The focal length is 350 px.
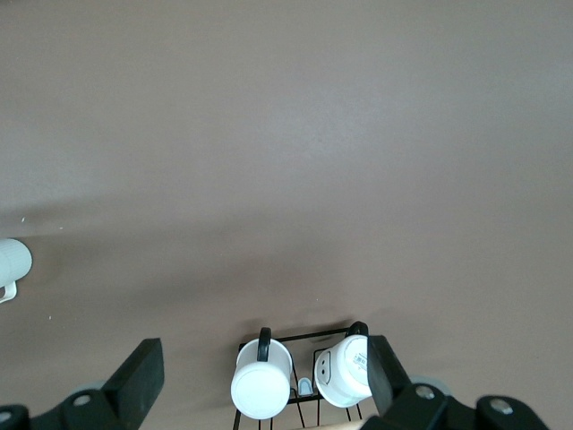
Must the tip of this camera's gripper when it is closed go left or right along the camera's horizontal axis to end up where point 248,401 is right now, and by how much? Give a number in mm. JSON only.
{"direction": "left", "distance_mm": 48}

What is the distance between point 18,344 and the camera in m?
0.65

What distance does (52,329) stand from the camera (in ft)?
2.12

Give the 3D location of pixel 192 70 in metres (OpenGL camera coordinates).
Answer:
(-0.162, 0.247, -0.582)

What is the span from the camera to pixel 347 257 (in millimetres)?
633

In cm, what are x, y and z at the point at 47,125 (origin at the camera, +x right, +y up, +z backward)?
(-41.7, 15.6, -59.2)

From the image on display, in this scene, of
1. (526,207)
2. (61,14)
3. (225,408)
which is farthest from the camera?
(225,408)

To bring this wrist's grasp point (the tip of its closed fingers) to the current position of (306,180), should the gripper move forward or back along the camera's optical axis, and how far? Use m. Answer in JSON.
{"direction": "forward", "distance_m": 0.448}

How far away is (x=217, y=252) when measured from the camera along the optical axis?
628 mm

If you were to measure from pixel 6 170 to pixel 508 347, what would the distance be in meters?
0.98

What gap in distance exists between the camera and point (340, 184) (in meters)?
0.61

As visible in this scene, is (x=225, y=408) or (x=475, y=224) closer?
(x=475, y=224)

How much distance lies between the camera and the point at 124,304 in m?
0.64

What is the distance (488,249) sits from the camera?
63.5cm

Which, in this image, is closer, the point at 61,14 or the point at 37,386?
the point at 61,14

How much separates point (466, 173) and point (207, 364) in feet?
1.96

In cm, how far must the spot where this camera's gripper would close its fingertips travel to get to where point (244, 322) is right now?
51.0

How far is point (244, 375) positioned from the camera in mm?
500

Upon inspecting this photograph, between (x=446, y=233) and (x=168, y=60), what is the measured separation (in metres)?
0.57

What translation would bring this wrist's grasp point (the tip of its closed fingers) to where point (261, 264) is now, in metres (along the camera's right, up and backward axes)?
(-0.038, -0.028, -0.469)

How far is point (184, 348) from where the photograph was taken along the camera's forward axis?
2.148ft

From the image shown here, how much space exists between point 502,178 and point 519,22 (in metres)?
0.26

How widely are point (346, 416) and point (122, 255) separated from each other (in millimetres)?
521

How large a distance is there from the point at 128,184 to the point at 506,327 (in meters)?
0.75

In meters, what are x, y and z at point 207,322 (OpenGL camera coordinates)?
(-0.153, -0.198, -0.647)

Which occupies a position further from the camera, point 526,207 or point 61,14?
point 526,207

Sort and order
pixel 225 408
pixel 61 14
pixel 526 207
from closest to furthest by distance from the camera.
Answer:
pixel 61 14, pixel 526 207, pixel 225 408
